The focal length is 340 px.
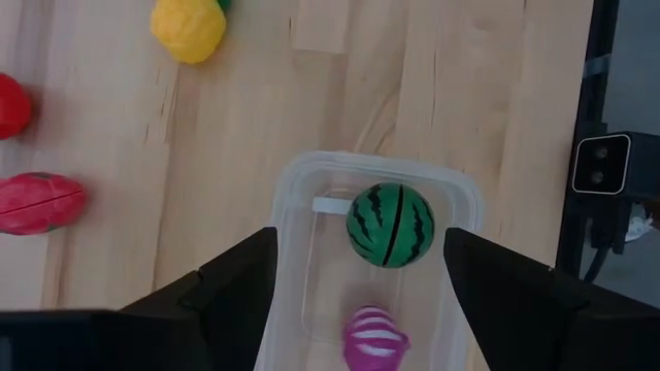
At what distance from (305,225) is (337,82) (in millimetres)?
122

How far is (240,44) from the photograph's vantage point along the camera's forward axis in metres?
0.277

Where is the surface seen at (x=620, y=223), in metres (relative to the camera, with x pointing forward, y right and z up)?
(0.241, 0.210, -0.025)

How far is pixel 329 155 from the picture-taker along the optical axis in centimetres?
19.4

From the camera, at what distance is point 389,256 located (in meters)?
0.221

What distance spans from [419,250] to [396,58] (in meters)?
0.161

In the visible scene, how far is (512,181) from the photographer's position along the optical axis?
281 millimetres

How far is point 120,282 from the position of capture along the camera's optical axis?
0.280 metres

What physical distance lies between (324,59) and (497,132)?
15.8 centimetres

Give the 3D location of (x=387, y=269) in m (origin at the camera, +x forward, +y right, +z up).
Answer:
(0.282, 0.046, -0.068)

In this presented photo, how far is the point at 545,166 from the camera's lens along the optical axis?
28.1 centimetres

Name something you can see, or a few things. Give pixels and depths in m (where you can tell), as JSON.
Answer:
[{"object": "green striped ball", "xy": [389, 224], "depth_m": 0.216}, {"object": "clear rounded tupperware", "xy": [308, 186]}]

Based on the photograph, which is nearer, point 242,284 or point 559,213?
point 242,284

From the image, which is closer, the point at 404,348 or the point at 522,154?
the point at 404,348

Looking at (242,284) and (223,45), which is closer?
(242,284)

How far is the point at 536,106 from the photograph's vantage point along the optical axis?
280 millimetres

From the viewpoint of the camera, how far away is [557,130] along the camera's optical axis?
0.281m

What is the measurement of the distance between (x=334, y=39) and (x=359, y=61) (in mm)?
27
